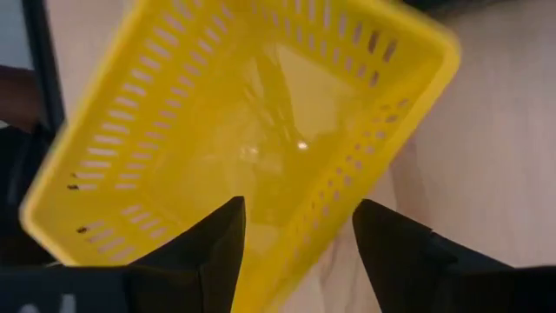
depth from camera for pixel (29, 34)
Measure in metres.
0.190
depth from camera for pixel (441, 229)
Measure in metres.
0.137
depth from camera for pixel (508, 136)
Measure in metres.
0.130
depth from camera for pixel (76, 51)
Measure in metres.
0.182
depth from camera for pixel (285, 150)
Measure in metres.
0.152
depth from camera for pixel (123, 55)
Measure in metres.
0.120
